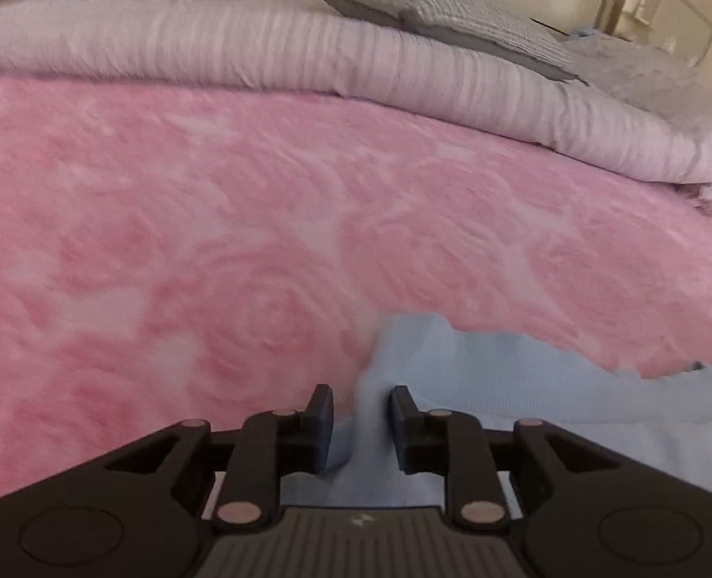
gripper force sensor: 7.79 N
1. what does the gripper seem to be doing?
it seems to be picking up or folding a piece of light blue fabric.
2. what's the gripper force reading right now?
the gripper force sensor reads 7.79 N.
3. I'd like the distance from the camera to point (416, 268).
271 mm
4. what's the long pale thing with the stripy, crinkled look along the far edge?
it looks like a rolled or folded piece of bedding.
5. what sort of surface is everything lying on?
a pink rose-patterned bedspread
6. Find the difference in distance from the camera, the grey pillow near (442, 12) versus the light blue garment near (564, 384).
310 mm
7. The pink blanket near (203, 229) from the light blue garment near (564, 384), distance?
232 mm
